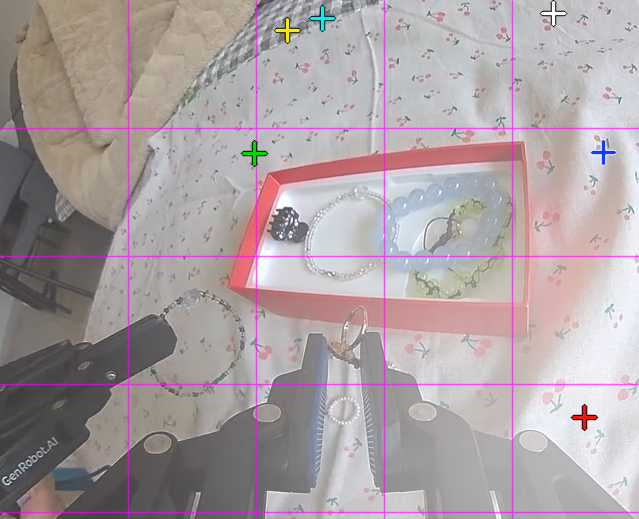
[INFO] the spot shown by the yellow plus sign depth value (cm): 39
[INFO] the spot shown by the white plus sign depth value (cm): 21
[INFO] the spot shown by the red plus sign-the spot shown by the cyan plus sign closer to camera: spot shown by the red plus sign
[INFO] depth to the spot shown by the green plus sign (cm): 36
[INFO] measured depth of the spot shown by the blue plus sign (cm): 17
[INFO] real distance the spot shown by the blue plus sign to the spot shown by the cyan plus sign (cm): 34
